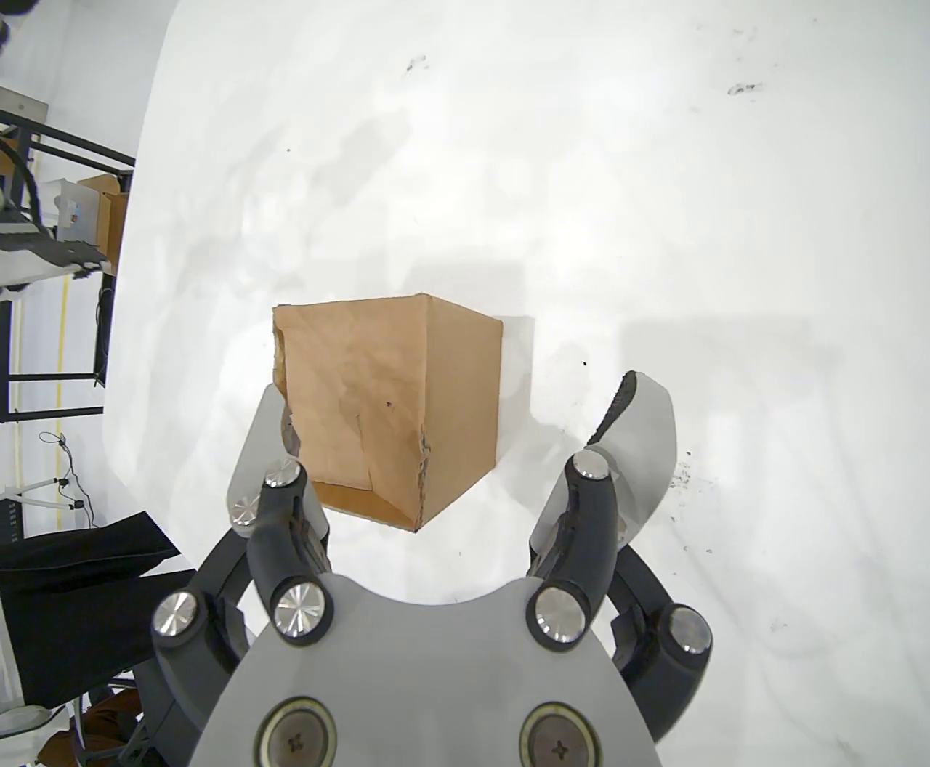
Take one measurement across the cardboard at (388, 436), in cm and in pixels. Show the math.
Real span ≈ 7.9 cm
Opposite edges: (387, 298), (390, 524)
Span in pixels = √((390 − 387)² + (524 − 298)²) = 226 px
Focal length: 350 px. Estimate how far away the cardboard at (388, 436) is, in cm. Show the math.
Distance from the camera = focal length × real span / span in pixels = 350 × 7.9 / 226 = 12.2 cm
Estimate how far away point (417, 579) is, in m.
0.215
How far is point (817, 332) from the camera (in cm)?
12.4
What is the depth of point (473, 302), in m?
0.193
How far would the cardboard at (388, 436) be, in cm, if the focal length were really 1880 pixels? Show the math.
Distance from the camera = focal length × real span / span in pixels = 1880 × 7.9 / 226 = 65.7 cm
